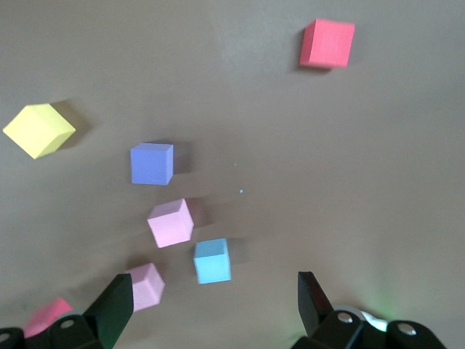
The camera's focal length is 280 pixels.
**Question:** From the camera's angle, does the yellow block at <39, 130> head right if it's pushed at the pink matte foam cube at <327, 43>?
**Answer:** yes

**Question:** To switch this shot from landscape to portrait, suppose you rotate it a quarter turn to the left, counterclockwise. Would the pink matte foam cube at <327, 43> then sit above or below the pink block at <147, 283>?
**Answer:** above

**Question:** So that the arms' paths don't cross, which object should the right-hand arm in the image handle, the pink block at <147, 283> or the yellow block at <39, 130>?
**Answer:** the pink block

